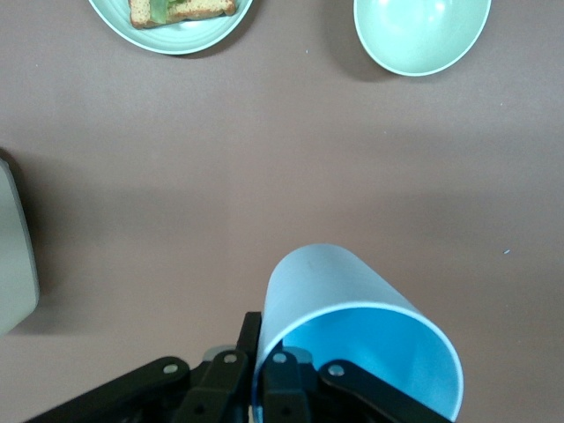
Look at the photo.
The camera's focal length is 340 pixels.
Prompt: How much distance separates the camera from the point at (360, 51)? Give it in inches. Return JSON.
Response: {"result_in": 15.7}

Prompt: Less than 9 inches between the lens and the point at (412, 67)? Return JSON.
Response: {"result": false}

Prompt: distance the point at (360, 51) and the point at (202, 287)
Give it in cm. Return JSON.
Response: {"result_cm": 37.7}

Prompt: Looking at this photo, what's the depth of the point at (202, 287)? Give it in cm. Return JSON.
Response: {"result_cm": 49.7}

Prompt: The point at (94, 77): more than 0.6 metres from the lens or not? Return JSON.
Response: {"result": false}

